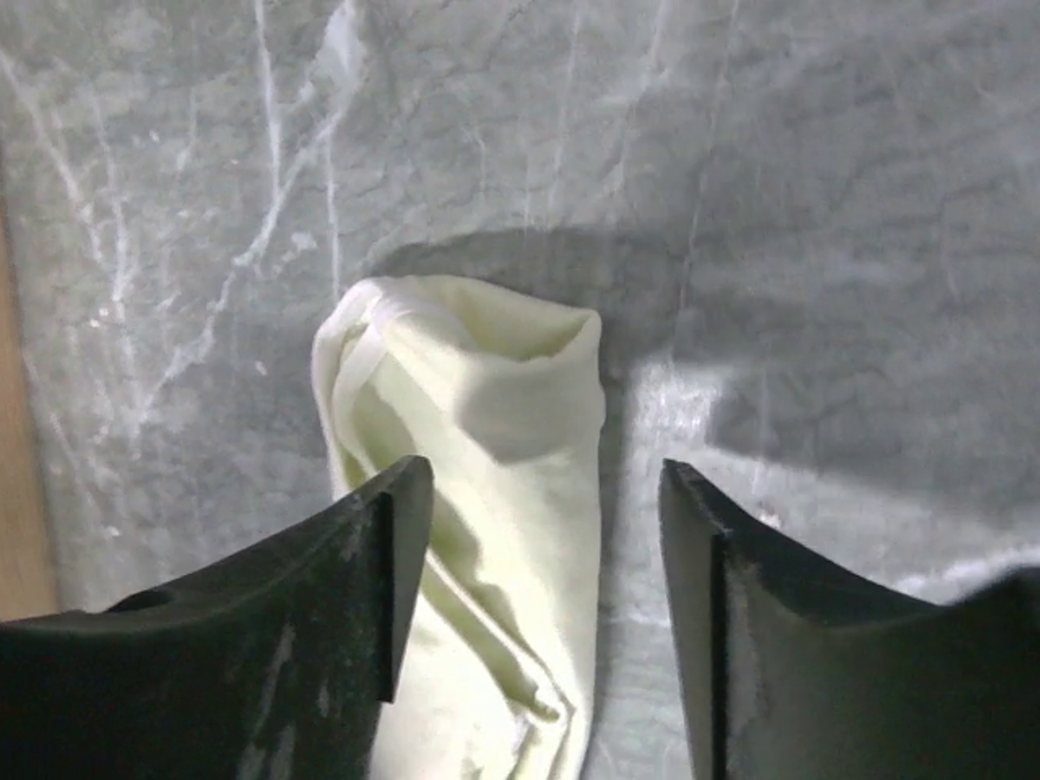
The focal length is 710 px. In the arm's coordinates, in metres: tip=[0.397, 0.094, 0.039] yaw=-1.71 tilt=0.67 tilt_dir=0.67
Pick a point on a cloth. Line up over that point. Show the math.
Cloth: pixel (452, 361)
Where the gripper would land: (596, 431)
Error right in the image: about -0.029 m
Error up in the image: about 0.018 m
Image right, in the arm's axes = (cos(yaw), sin(yaw)) = (cos(-1.71), sin(-1.71)) = (-0.139, -0.990)
Image up, in the arm's axes = (-sin(yaw), cos(yaw)) = (0.990, -0.139)
Move = error right * image right + error up * image up = -0.029 * (-0.139, -0.990) + 0.018 * (0.990, -0.139) = (0.022, 0.026) m
Goal = tip + move = (0.397, 0.094) + (0.022, 0.026) = (0.419, 0.120) m
Distance to move = sqrt(0.022^2 + 0.026^2) = 0.034 m
Lined up to begin with (within 0.02 m)? 0.034 >= 0.02, so no
